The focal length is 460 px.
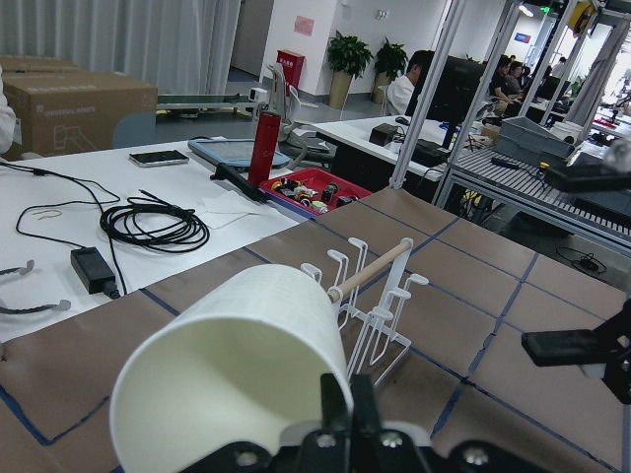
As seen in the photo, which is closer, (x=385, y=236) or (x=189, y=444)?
(x=189, y=444)

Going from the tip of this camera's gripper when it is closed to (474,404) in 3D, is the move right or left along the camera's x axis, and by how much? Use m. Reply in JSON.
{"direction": "right", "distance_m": 0.221}

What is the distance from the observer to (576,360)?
0.28 metres

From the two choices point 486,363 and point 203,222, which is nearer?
point 486,363

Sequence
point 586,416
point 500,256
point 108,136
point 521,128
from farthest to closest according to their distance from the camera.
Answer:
point 108,136 → point 521,128 → point 500,256 → point 586,416

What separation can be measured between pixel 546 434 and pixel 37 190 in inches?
44.54

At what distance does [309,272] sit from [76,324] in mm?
330

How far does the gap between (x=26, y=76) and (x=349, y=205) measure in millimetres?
2432

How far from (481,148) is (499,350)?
1758mm

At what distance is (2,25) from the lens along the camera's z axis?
9.545 ft

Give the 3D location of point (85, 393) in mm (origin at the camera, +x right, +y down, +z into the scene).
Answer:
(-272, 182, 534)

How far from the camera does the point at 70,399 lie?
522mm

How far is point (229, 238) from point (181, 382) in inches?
36.15

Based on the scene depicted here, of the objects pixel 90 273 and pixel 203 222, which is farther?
pixel 203 222

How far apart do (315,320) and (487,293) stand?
91.9 cm

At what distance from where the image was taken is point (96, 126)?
2.85 meters

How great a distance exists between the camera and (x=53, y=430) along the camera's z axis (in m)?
0.48

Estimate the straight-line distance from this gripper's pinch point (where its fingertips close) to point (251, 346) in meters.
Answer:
0.07

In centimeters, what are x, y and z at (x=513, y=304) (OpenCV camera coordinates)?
(42.0, 14.3, 98.4)

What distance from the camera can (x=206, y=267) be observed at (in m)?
0.82

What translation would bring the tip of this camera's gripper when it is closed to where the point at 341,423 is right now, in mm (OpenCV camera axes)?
(-6, -7, -35)

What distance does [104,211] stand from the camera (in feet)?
3.34

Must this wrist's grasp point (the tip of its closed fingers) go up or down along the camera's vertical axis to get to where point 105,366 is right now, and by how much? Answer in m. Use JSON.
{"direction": "down", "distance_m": 0.104}

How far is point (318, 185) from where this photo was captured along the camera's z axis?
1.47 metres

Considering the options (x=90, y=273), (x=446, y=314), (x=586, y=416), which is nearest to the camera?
(x=586, y=416)

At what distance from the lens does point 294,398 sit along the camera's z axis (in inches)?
8.28

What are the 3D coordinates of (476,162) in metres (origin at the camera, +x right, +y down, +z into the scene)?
(0.719, -0.347, 2.073)
